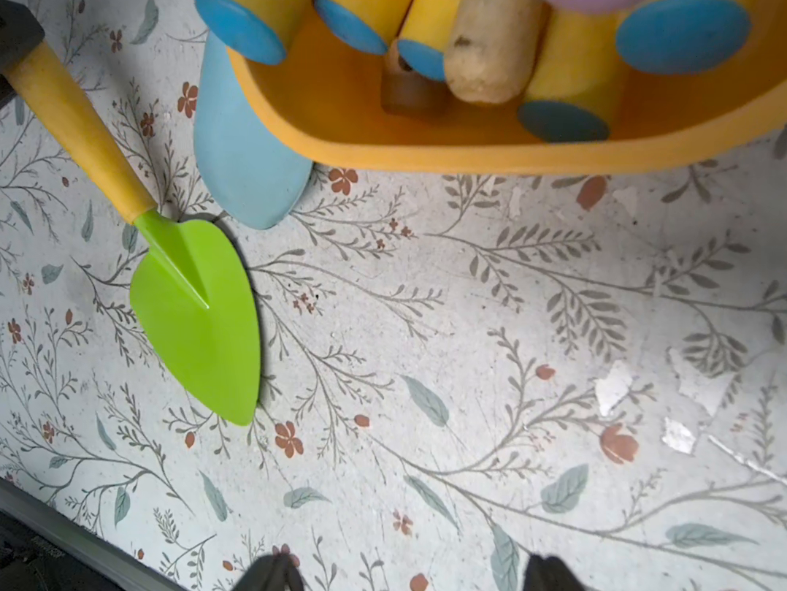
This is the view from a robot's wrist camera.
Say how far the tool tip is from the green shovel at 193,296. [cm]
21.4
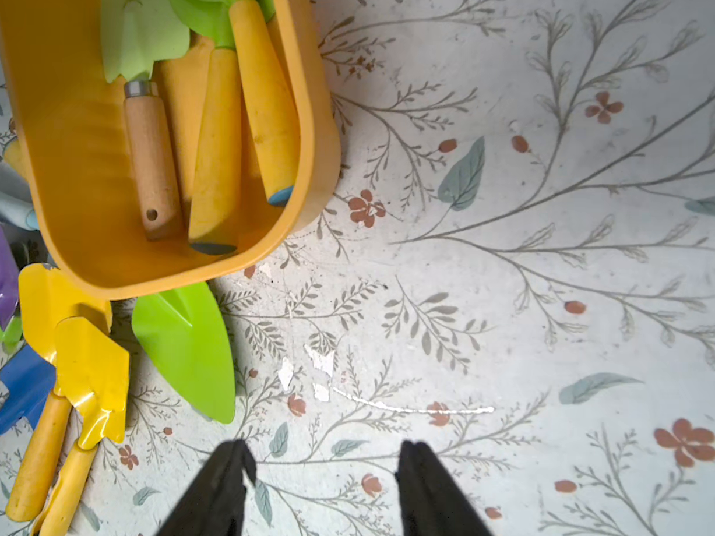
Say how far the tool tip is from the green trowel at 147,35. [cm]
23.8
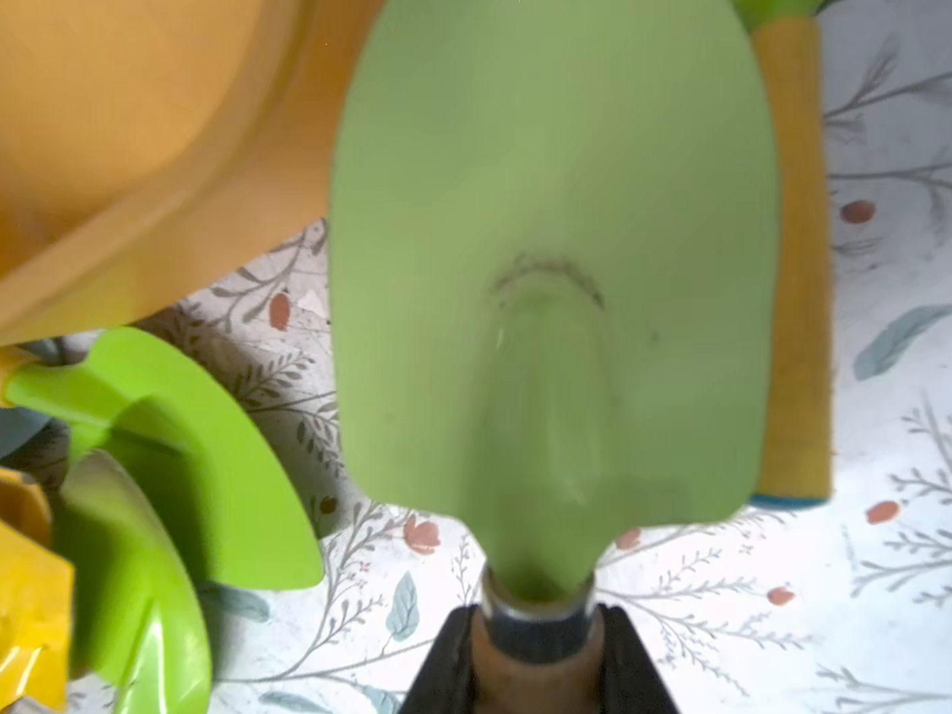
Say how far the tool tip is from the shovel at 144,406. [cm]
15.0
